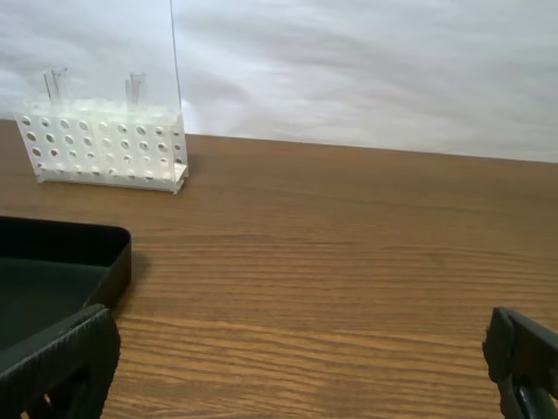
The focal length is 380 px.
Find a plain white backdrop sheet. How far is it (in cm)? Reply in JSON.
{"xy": [513, 79], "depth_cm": 56.6}
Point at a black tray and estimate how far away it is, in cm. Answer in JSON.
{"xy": [21, 269], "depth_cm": 34.0}
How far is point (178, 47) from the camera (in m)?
0.563
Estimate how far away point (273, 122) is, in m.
0.618
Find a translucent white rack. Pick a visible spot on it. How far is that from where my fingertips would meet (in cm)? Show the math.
Where the fingertips would meet: pixel (301, 330), depth ≈ 9.9 cm
Translucent white rack: pixel (99, 141), depth ≈ 43.9 cm
Forward = object depth - fingertip depth = 43.9 - 9.9 = 34.0 cm
Right of the fingertips ≈ -23.3 cm
Down from the fingertips ≈ -11.4 cm
Total distance = sqrt(forward^2 + right^2 + down^2) = sqrt(34.0^2 + (-23.3)^2 + (-11.4)^2) = 42.8 cm
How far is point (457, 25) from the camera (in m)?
0.530
